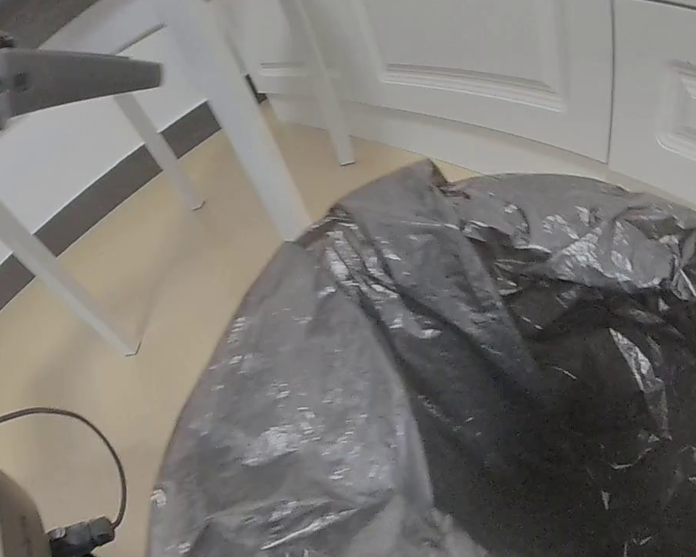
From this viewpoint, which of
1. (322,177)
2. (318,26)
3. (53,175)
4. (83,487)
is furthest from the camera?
(53,175)

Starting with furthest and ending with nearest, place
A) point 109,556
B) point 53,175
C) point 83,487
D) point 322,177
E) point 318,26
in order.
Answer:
point 53,175
point 322,177
point 318,26
point 83,487
point 109,556

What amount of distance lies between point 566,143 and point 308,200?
40.5 centimetres

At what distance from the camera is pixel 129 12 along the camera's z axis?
0.234m

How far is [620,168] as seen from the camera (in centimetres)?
39.9

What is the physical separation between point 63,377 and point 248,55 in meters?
0.778

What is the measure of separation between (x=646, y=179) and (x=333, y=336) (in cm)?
42.0

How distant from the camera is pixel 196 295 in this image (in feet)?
1.960

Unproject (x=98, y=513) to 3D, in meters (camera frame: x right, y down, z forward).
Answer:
(-0.293, 0.271, 0.364)

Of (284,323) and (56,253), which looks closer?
(284,323)

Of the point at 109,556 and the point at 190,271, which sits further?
the point at 190,271

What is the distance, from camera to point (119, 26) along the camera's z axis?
240 millimetres

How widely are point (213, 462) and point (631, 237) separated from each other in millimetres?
166

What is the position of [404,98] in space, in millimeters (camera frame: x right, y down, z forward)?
(89, -273, 603)

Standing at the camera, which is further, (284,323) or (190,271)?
(190,271)

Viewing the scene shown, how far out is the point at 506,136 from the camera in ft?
1.672

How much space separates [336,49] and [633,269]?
0.640 m

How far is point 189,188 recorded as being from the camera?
78.6 cm

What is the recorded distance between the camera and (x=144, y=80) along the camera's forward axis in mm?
160

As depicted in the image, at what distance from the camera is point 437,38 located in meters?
0.481

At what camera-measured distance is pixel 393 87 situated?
0.603 metres

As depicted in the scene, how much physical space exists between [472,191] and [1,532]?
310mm

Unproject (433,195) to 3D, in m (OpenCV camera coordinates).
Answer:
(0.035, -0.034, 0.163)
